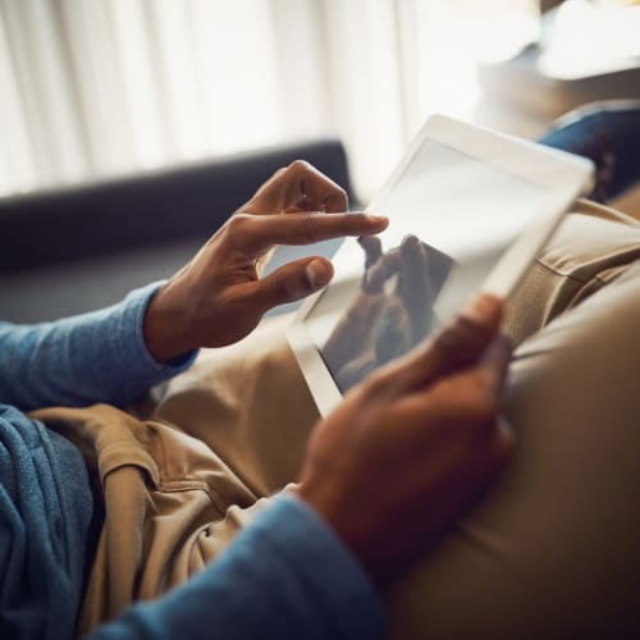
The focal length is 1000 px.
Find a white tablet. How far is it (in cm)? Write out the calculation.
Position in the image: (434, 248)
Opposite edges: (304, 371), (542, 146)
Size in the image = sqrt((542 - 304)^2 + (371 - 146)^2) = 328 px
Actual size ≈ 20.0 cm
Depth = focal length * actual size / size in the image = 1000 * 20.0 / 328 = 61.0 cm
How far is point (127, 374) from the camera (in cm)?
72.1
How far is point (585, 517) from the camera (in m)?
0.47
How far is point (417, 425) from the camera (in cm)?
44.3
